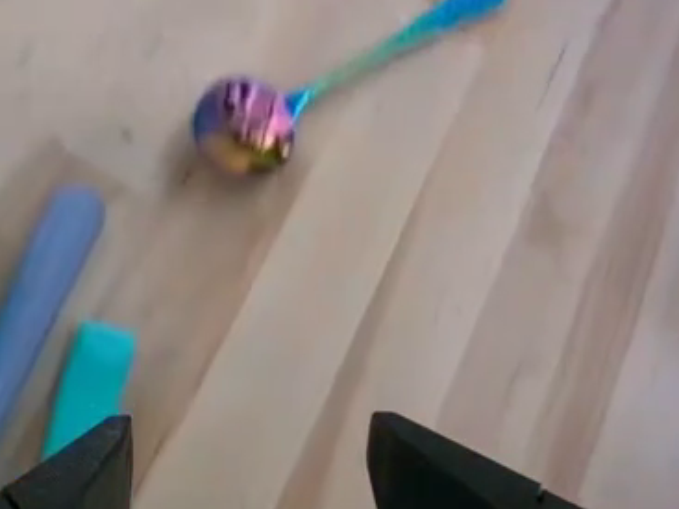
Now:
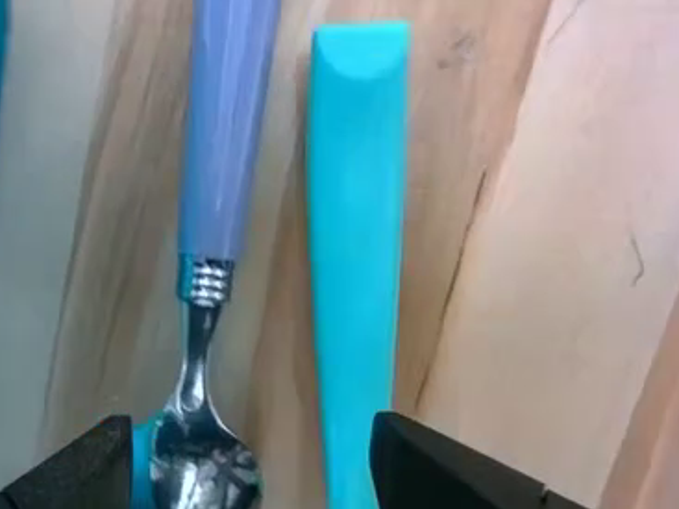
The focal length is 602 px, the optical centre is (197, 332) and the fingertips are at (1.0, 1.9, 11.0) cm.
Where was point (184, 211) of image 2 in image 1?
out of view
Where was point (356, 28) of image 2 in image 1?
[105, 330]
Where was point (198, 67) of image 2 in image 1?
[3, 317]
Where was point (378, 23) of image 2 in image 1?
[118, 331]
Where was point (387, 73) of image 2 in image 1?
[117, 362]
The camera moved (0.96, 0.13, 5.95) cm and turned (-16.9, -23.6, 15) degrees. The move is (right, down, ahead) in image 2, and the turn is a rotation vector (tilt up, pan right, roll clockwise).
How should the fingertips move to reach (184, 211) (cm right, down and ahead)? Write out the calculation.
Same point in image 1: out of view, so can't triangulate
Depth by eye ≈ 12.4 cm
Right of the camera = (x - centre x) · depth / focal length = (184 - 197) · 12.4 / 602 = -0.3 cm
Down from the camera = (y - centre y) · depth / focal length = (211 - 332) · 12.4 / 602 = -2.5 cm
Offset = (right, down, depth) - fingertips = (-0.3, -2.5, 12.4) - (1.0, 1.9, 11.0) = (-1.3, -4.4, 1.4) cm
Between the fingers? no
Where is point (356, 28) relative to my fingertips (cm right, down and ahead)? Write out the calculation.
Same point in image 1: (105, 330)
Lens distortion: small
With the camera's turn undone = (105, 330) rotated by (16.9, 23.6, -15) degrees = (336, 136)
Parallax in y = 136 - 28 = 108 px
Pixels from centre = 136 - 332 = -196 px
Depth = (focal length · move down - pixels from centre · move ahead) / parallax = (602 · 0.13 - (-196) · 5.95) / 108 = (78.26 - (-1166.2)) / 108 = 1244.46 / 108 = 11.5 cm
Right of the camera = (x - centre x) · depth / focal length = (356 - 197) · 11.5 / 602 = 3.0 cm
Down from the camera = (y - centre y) · depth / focal length = (28 - 332) · 11.5 / 602 = -5.8 cm
Offset = (right, down, depth) - fingertips = (3.0, -5.8, 11.5) - (1.0, 1.9, 11.0) = (2.0, -7.7, 0.5) cm
Between the fingers? no
